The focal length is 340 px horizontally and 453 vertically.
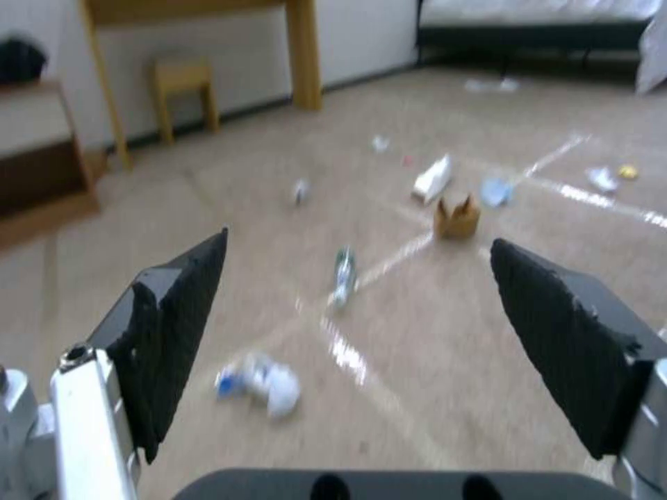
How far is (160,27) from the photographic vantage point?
2199mm

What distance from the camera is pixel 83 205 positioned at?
4.798 ft

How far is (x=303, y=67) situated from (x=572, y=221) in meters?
1.964

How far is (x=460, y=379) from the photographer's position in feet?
2.320

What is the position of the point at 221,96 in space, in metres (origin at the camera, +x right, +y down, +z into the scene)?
(-0.817, -0.843, 2.519)

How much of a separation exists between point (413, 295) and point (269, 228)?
0.592m

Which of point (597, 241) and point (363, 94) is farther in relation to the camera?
point (363, 94)

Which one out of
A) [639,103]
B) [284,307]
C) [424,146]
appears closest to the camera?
[284,307]

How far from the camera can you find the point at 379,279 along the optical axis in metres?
0.983

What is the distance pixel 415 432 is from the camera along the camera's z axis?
0.631m

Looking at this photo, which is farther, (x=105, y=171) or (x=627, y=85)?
(x=627, y=85)

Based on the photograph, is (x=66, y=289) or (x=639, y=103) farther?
(x=639, y=103)

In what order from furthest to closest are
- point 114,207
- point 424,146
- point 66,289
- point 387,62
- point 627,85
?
point 387,62
point 627,85
point 424,146
point 114,207
point 66,289

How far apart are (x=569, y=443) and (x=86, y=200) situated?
1.768 metres

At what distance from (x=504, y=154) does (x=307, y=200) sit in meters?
0.952

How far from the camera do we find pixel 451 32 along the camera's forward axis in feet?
10.440

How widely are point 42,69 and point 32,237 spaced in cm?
51.1

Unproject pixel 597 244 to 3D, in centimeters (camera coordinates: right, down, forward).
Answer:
(80.0, -0.9, 101.4)

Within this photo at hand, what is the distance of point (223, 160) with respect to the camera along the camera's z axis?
1.887m

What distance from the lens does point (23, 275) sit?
1158 millimetres

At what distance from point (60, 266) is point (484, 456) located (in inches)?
54.15

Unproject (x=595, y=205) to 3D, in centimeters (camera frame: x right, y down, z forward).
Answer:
(92.3, -11.1, 118.0)

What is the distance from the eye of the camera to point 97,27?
1946 mm
